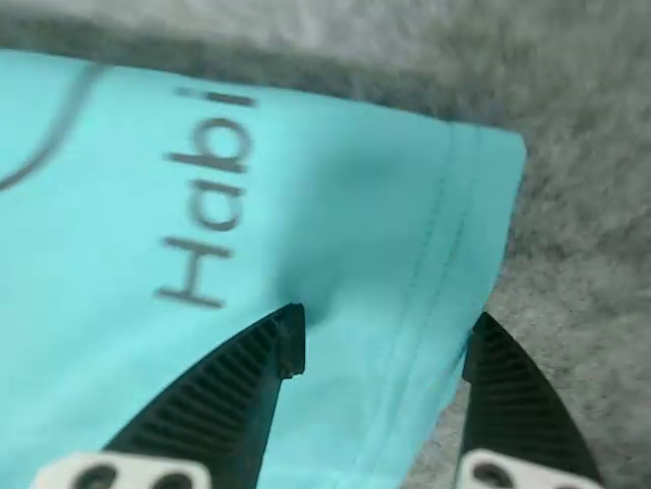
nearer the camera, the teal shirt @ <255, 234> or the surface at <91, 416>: teal shirt @ <255, 234>
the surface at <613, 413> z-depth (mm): 166
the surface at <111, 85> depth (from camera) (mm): 114
